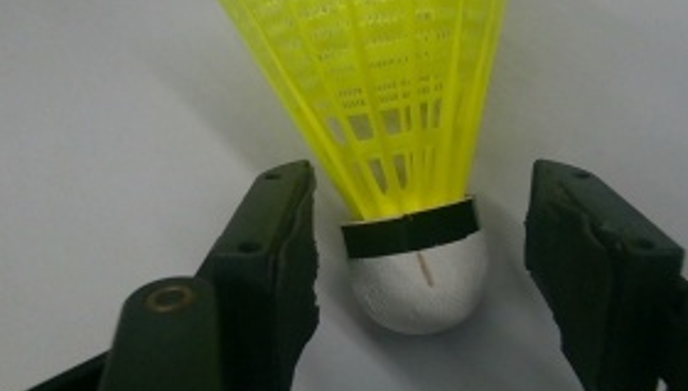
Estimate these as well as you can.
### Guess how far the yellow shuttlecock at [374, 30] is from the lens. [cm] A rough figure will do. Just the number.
8

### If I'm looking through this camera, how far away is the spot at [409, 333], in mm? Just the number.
91

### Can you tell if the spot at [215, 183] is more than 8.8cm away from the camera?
Yes

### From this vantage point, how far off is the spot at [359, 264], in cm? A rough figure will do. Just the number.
9

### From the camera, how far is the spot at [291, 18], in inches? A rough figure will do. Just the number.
3

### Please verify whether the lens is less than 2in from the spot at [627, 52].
No

